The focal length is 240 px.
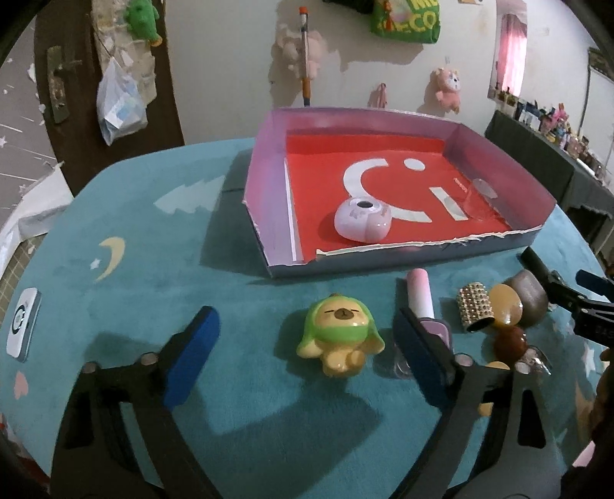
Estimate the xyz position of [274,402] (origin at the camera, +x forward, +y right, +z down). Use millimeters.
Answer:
(113, -17, 89)

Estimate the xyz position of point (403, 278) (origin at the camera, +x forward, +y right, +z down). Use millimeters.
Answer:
(171, 77, 25)

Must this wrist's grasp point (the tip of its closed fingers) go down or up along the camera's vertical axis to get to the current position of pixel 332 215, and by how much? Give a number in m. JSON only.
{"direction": "up", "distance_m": 0.064}

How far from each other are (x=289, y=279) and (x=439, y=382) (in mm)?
128

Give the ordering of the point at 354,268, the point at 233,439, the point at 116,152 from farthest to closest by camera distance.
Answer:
the point at 116,152, the point at 354,268, the point at 233,439

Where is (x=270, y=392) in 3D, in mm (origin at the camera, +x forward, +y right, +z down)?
(118, -20, 84)

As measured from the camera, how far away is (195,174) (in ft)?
0.955

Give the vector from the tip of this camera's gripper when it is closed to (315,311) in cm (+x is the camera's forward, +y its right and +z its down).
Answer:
(-0.3, 0.6, 0.1)

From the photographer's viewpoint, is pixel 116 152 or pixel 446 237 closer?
pixel 446 237

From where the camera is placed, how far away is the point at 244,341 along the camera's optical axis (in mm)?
140

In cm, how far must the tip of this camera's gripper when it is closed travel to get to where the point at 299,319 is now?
2.5

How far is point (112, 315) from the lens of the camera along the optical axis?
0.144m

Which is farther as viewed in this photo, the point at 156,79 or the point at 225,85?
the point at 225,85

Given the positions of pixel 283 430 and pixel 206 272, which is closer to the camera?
pixel 283 430

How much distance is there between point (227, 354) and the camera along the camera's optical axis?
13.3cm

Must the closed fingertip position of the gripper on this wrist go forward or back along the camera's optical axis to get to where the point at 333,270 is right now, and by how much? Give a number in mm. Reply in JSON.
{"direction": "forward", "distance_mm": 35}

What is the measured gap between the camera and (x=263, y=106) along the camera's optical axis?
1.039 m

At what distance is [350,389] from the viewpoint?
118 mm

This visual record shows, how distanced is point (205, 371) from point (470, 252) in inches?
8.82

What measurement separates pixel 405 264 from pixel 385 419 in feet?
0.379

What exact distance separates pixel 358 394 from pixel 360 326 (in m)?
0.044

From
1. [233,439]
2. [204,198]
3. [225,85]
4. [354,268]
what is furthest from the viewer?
[225,85]

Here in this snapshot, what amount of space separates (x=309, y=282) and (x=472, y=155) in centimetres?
32.2

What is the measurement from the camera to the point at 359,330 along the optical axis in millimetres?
113

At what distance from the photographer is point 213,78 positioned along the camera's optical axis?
89.5 centimetres

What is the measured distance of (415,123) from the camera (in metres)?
0.296

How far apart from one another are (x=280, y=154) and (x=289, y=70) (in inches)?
35.84
